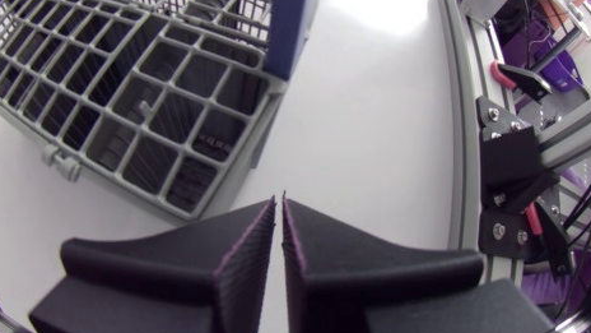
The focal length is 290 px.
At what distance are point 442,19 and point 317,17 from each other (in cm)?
21.3

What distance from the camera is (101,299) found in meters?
0.04

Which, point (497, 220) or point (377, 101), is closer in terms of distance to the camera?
point (497, 220)

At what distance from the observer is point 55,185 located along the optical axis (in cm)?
17.2

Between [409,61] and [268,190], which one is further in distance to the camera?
[409,61]

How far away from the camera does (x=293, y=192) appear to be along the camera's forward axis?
0.22m

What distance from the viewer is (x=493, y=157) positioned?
214mm

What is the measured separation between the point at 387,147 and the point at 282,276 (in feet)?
0.47

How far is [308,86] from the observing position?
0.834 ft

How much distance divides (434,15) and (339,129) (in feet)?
0.90

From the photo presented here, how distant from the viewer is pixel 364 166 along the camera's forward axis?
24.1 centimetres

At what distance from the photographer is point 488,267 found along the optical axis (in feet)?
0.64

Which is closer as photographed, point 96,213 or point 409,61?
point 96,213

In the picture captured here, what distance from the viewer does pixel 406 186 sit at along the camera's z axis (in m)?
0.24

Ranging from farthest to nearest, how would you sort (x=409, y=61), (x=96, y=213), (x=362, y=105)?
(x=409, y=61) → (x=362, y=105) → (x=96, y=213)

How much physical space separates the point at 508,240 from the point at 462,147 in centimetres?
10.6

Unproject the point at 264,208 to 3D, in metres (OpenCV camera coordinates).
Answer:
(-0.010, 0.014, 0.094)

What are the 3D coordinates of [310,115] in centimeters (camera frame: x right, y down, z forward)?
(1.3, -4.4, 24.5)

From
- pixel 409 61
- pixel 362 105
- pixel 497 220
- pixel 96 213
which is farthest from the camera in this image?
pixel 409 61

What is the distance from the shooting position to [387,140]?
0.837 ft

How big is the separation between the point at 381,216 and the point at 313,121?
9.8cm

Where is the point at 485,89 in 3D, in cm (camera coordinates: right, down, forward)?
(21.5, -7.8, 26.5)
